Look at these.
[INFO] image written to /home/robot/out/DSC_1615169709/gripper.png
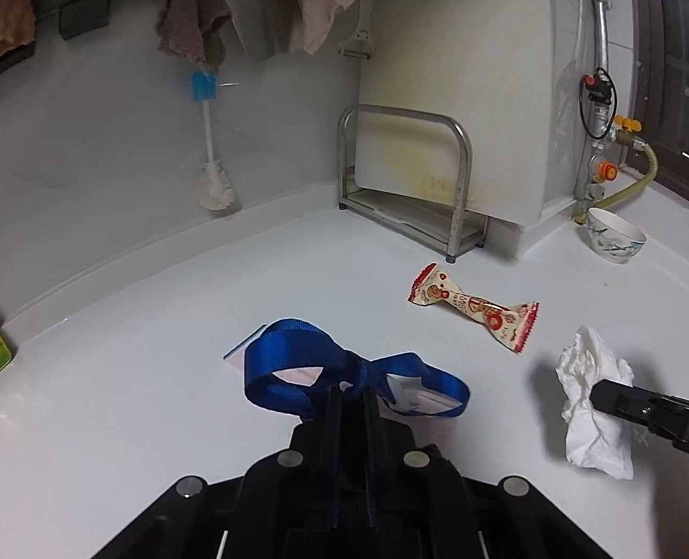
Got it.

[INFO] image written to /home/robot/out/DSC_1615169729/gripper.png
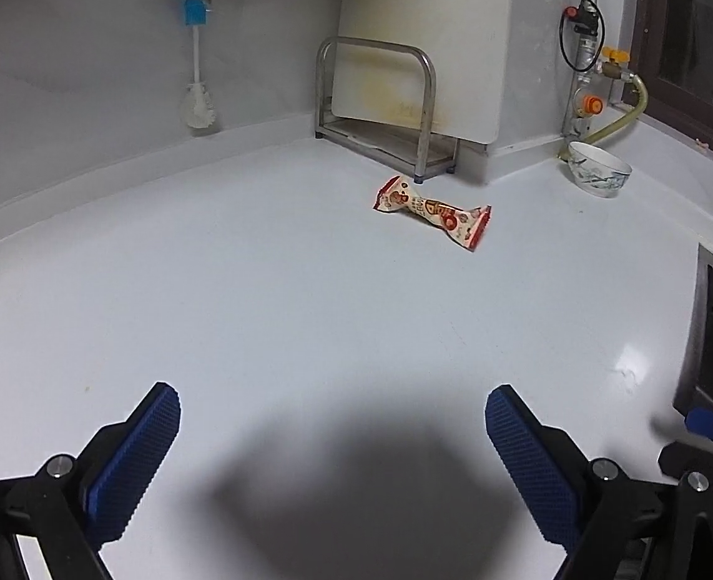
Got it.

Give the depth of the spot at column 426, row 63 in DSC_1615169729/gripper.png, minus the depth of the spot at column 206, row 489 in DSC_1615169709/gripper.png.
12.1 inches
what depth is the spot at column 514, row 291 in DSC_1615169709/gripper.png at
roughly 12.9 inches
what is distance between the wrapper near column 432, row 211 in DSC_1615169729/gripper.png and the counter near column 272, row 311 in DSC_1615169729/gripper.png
roughly 7.4 inches
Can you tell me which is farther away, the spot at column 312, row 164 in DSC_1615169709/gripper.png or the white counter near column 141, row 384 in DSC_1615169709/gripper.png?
the spot at column 312, row 164 in DSC_1615169709/gripper.png
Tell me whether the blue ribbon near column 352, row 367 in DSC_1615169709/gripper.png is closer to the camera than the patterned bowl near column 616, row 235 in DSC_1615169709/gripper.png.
yes
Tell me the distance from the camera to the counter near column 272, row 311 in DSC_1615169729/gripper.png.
roughly 10.9 inches
